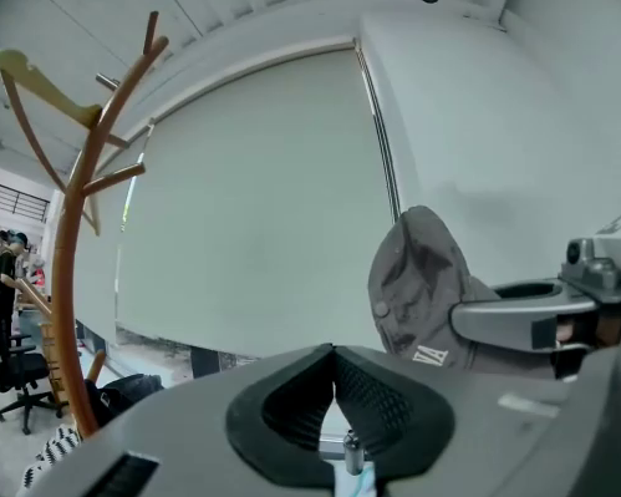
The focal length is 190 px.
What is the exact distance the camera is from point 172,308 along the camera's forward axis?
81.5 centimetres

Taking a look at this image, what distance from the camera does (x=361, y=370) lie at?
0.249 feet

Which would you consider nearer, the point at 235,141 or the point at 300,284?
the point at 300,284

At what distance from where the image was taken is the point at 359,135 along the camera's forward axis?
2.321ft

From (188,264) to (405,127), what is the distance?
1.019 metres

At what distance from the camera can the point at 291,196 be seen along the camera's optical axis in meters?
0.735

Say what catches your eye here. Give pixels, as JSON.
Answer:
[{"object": "coat stand", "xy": [64, 297]}, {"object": "small white logo", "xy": [428, 356]}]

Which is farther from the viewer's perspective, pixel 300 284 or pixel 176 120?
pixel 176 120

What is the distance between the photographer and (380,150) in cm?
66.9

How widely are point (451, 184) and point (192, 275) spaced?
103.7 cm

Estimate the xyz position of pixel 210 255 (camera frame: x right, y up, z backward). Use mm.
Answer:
(-443, -32, -792)

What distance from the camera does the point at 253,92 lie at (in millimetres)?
950

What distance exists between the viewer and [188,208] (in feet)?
2.938

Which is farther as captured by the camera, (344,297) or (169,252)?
(169,252)

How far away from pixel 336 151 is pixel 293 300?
0.614 m

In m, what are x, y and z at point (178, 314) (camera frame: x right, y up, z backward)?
(-0.648, -0.316, -0.797)

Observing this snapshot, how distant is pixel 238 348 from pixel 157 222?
879 mm

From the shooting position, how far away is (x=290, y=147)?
0.785 meters
